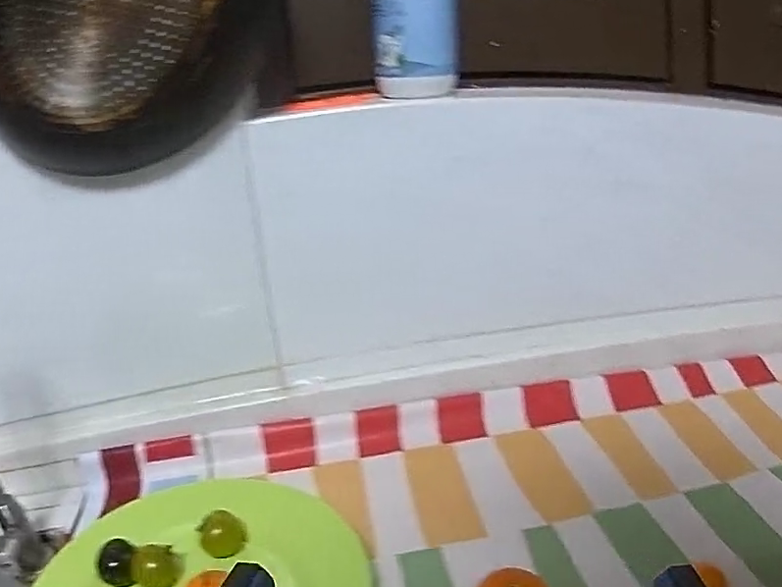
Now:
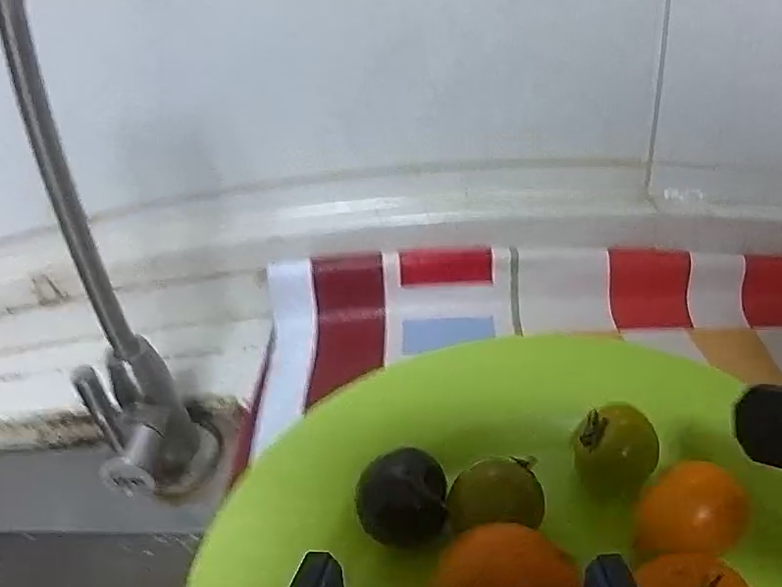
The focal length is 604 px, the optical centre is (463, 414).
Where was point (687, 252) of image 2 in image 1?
[310, 418]
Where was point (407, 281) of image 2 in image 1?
[150, 458]
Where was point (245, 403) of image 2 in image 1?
[69, 531]
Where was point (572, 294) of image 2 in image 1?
[243, 455]
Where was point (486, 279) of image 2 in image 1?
[191, 453]
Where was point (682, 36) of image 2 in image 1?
[278, 285]
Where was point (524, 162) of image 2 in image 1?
[206, 380]
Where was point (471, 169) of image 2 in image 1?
[178, 388]
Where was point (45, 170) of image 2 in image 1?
out of view
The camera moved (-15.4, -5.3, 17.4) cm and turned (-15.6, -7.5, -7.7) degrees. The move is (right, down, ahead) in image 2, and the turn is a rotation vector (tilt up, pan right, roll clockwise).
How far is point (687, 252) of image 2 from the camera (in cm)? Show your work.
In image 1: (310, 418)
Lens distortion: too large to triangulate
Estimated depth ≈ 27.1 cm
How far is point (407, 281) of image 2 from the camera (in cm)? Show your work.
In image 1: (150, 458)
Lens distortion: too large to triangulate
Estimated depth ≈ 26.3 cm
